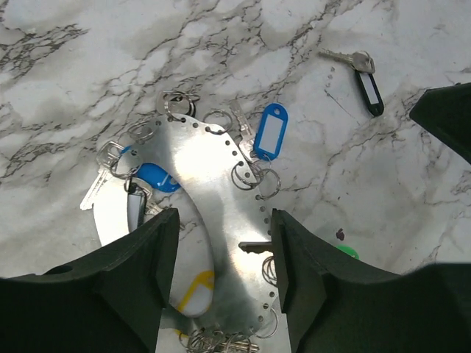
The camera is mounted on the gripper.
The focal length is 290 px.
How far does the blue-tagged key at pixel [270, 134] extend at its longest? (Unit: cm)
4.8 cm

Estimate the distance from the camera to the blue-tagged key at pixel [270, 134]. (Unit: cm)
23.3 cm

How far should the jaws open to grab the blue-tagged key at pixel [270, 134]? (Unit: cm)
2.1 cm

